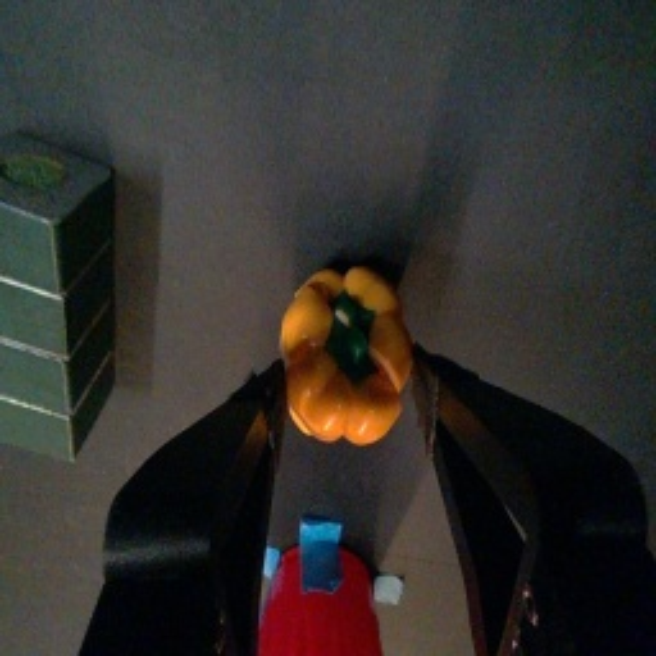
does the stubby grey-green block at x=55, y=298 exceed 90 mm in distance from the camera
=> Yes
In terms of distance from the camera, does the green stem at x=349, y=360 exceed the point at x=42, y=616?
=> No
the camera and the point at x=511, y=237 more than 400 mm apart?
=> No
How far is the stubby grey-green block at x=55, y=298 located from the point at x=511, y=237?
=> 167 mm
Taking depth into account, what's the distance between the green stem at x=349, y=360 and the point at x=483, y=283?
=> 67 mm
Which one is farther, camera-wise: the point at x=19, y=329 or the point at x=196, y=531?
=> The point at x=19, y=329
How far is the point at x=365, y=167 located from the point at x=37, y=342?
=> 127 mm
